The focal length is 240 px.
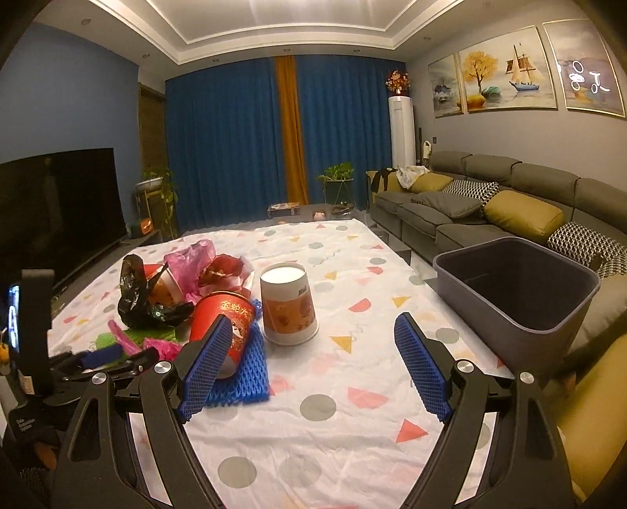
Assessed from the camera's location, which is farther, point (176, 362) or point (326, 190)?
point (326, 190)

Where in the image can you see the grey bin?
(521, 313)

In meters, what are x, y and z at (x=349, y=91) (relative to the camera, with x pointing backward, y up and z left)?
(-2.873, 2.356, -0.530)

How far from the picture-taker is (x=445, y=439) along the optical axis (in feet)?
0.137

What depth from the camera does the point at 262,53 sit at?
2400mm

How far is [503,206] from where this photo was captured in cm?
131.7

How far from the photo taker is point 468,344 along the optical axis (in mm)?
230

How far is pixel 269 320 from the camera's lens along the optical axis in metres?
0.268

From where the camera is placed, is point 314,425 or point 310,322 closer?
point 314,425

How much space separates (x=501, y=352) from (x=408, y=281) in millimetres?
206

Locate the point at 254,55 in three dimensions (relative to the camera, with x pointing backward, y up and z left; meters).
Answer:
(-2.400, 2.750, 0.799)

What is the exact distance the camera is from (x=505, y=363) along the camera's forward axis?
7.22 inches

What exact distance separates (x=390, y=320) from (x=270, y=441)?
0.682 feet

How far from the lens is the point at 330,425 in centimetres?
16.9

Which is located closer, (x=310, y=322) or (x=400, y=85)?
(x=310, y=322)

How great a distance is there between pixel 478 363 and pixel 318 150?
11.007 feet

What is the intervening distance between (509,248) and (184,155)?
3.671m

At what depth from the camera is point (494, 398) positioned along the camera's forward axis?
0.053m
